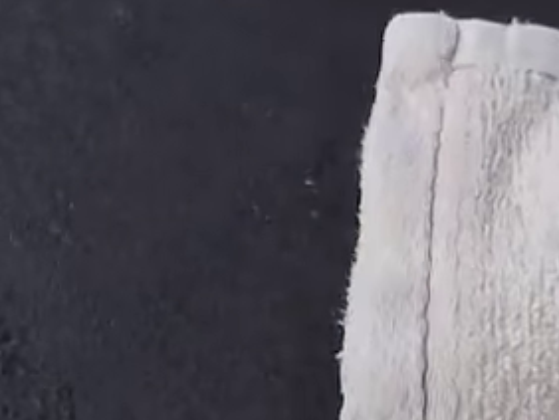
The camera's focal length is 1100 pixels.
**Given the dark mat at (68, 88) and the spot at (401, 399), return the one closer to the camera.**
The spot at (401, 399)

